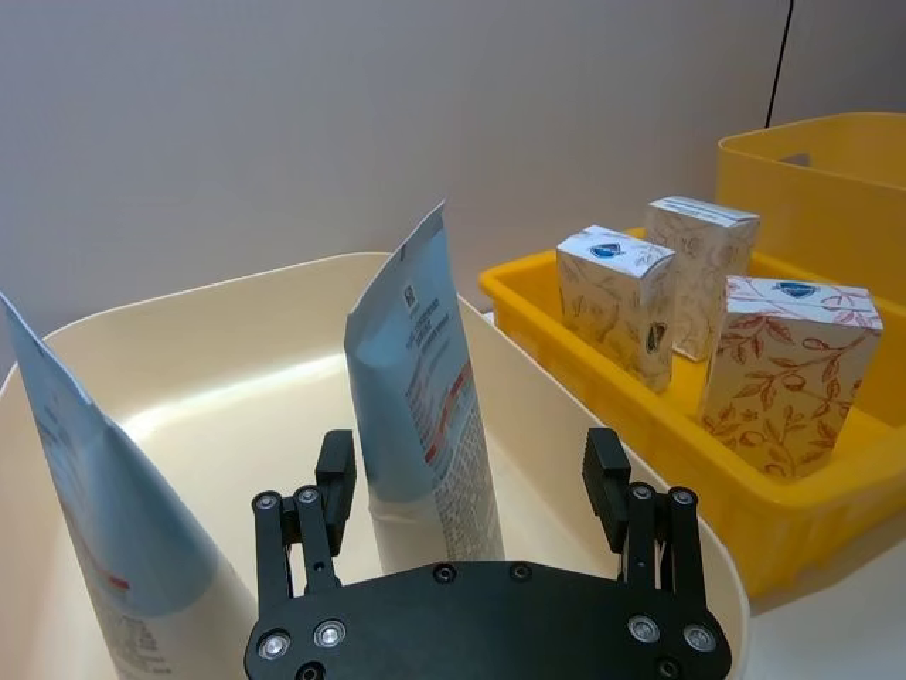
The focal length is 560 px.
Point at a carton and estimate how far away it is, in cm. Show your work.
Pixel: (617, 279)
Edge pixels: (561, 305), (672, 310)
Apparent span = sqrt((672 - 561)^2 + (310 - 305)^2) = 111 px
Actual span: about 6.5 cm
Distance = focal length * actual span / apparent span = 560 * 6.5 / 111 = 32.8 cm
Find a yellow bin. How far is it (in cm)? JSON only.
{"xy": [779, 527], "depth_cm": 21.1}
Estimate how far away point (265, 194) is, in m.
0.36
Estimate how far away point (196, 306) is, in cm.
37.2
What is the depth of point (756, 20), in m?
0.47
